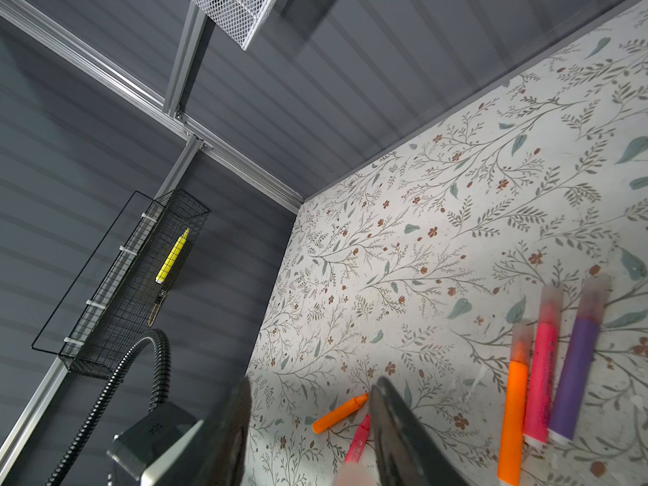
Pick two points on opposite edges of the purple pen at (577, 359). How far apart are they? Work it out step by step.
Real size ≈ 13.6 cm
Opposite edges: (557, 442), (599, 276)
Size in pixels = √((599 - 557)² + (442 - 276)²) = 171 px
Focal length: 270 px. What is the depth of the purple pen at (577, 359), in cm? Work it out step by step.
Distance from the camera = focal length × real size / size in pixels = 270 × 13.6 / 171 = 21.5 cm
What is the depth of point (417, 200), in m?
0.481
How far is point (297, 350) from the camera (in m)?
0.567
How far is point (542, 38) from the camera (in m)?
0.419
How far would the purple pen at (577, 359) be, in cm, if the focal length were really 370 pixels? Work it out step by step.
Distance from the camera = focal length × real size / size in pixels = 370 × 13.6 / 171 = 29.4 cm
